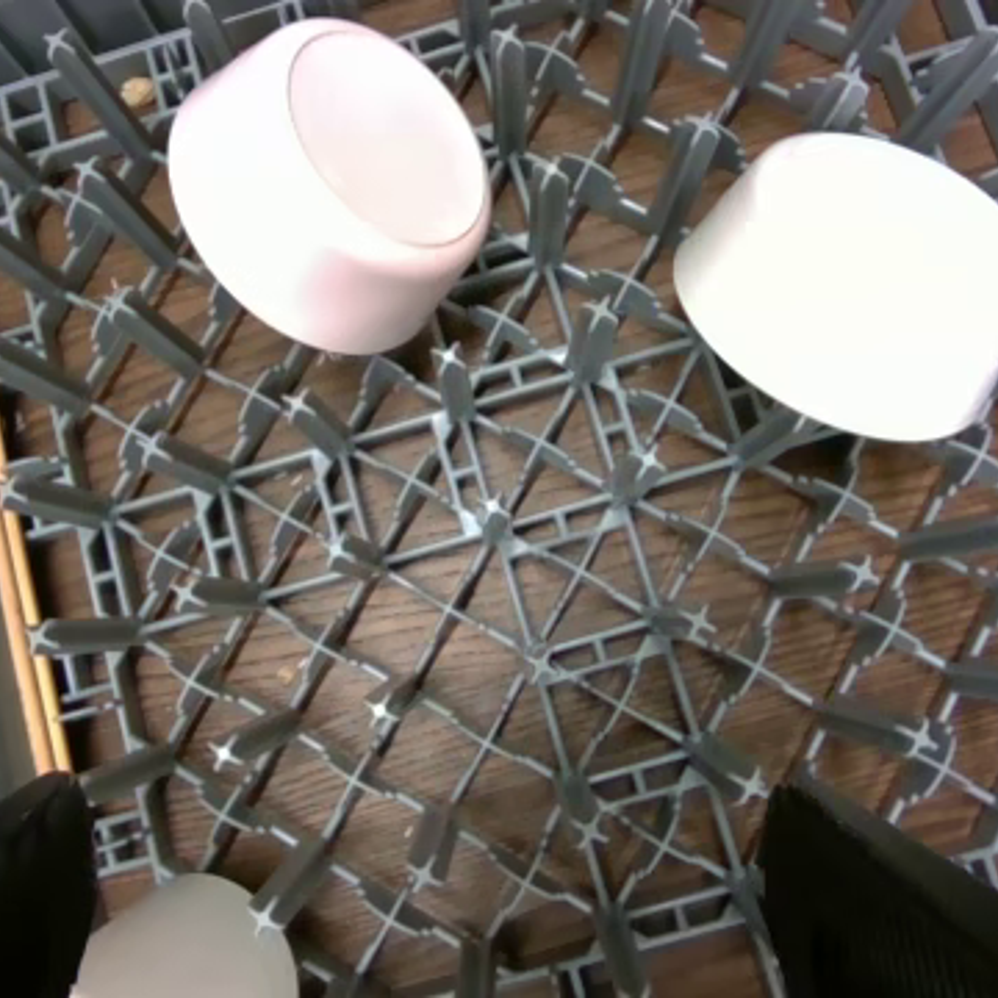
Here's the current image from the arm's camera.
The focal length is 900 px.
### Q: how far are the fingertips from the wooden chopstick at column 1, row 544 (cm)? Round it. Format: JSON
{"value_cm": 33}

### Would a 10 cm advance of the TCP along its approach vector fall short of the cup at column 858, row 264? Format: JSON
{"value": true}

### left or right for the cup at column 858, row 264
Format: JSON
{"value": "right"}

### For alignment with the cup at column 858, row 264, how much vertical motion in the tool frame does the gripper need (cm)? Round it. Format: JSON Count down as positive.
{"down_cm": -2}

